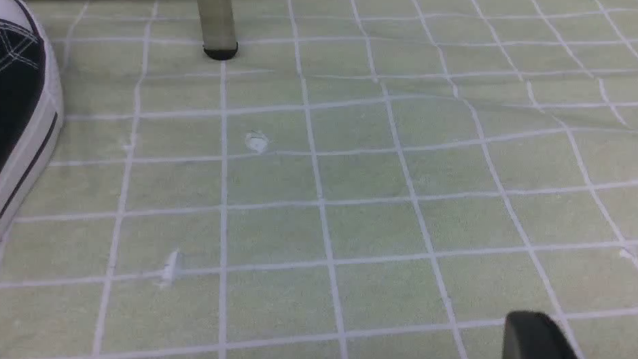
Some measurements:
Going straight from the spot at pixel (262, 129) to the green coffee tablecloth near (338, 217) covers 0.079 m.
The distance from the camera to the green coffee tablecloth near (338, 217) comes out to 0.300 m.
Between the spot at pixel (85, 132) and the spot at pixel (603, 292), the object deeper in the scene is the spot at pixel (85, 132).
The direct distance between the spot at pixel (543, 26) and the spot at pixel (369, 130) works out to 0.193 m.
The spot at pixel (603, 292) lies at a distance from the spot at pixel (85, 132) of about 0.274 m.
Looking through the camera, the spot at pixel (380, 139) is about 0.347 m away.
The estimated distance from the spot at pixel (403, 183) to the spot at pixel (380, 139) is 0.038 m.
